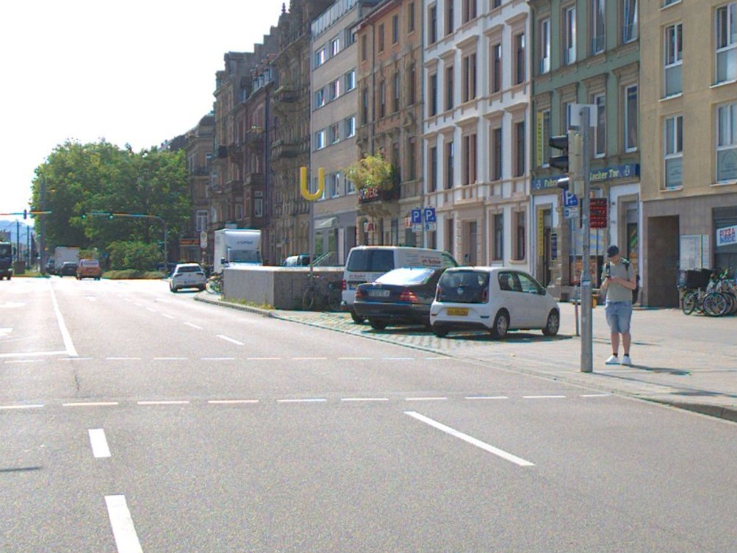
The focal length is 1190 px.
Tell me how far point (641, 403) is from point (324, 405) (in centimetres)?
339

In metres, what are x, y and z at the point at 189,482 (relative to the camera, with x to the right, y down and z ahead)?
(-1.19, 1.32, 8.13)

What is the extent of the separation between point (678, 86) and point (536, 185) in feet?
37.6

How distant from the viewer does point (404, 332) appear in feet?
85.2

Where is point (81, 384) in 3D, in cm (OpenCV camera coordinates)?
(-331, 118, 1405)

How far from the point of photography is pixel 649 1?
37.5 metres

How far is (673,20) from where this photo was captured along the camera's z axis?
36080mm

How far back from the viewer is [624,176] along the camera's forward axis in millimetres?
39242

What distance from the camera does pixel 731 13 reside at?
32.8 m

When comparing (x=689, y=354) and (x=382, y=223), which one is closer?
(x=689, y=354)

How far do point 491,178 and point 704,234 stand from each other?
59.5 feet

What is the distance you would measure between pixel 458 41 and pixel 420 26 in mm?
5878

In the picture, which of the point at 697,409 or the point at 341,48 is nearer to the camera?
the point at 697,409

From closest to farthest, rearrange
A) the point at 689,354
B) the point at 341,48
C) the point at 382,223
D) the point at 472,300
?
the point at 689,354 → the point at 472,300 → the point at 382,223 → the point at 341,48

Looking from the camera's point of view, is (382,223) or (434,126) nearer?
(434,126)

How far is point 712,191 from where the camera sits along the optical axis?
33945mm

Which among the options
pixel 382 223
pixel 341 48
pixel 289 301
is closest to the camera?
pixel 289 301

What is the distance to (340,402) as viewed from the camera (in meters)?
12.7

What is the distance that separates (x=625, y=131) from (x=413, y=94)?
80.3ft

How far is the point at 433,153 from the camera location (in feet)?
198

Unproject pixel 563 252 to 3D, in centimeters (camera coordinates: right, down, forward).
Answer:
(740, -87, 4463)

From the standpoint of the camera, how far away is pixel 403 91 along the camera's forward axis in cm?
6409

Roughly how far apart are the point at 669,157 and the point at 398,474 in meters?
30.0
